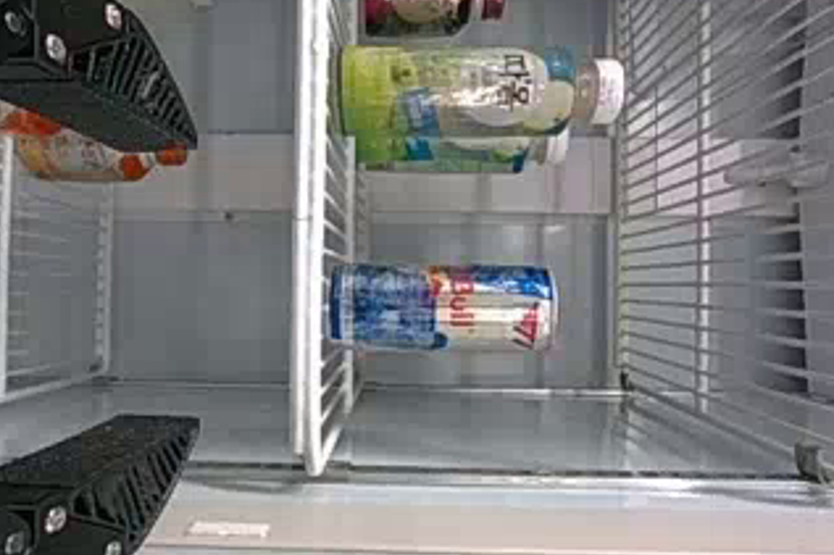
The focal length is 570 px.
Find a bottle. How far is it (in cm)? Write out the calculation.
Location: (64, 156)
Endpoints: (22, 156), (185, 156)
Apparent size = 185 - 22 = 163 px
True size ~ 13.1 cm
Distance = focal length * true size / apparent size = 570 * 13.1 / 163 = 45.8 cm
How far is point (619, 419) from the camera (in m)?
0.47
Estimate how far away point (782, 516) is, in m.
0.28
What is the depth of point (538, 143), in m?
0.46
